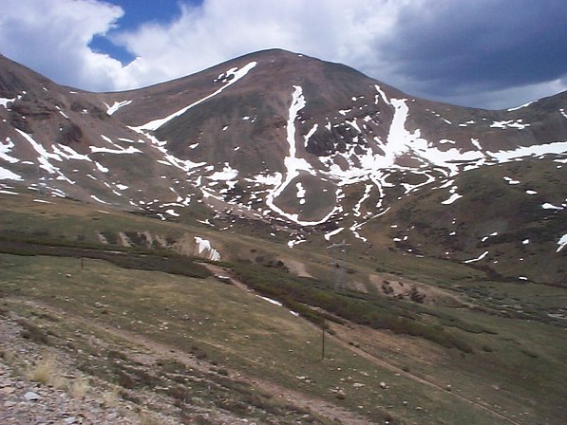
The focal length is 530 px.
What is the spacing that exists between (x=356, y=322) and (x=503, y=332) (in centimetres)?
2476

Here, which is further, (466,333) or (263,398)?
(466,333)

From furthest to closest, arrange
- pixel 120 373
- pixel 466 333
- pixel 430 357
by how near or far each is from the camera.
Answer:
pixel 466 333, pixel 430 357, pixel 120 373

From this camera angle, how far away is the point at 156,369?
23191mm

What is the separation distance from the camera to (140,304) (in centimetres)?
3635

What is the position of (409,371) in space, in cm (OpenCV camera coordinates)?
(897, 1130, 3777)

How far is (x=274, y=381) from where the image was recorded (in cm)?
2755

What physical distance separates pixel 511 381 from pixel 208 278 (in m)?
29.6

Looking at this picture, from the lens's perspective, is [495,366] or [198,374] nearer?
[198,374]

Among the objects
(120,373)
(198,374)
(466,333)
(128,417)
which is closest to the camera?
(128,417)

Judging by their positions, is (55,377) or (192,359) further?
(192,359)

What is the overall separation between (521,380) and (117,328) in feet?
111

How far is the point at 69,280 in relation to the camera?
128ft

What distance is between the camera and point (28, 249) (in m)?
54.1

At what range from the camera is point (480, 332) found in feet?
200

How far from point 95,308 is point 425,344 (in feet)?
96.7

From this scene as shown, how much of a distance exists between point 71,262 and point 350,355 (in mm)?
26355

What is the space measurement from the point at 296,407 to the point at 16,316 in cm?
1342

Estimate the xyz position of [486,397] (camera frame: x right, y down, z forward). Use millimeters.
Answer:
(13616, 12449, 35642)

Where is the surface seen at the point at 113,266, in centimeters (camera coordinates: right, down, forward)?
(-1591, 503, 4982)

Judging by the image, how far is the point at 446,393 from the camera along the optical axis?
3374 cm

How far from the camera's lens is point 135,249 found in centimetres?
7008

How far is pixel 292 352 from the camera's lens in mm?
34029
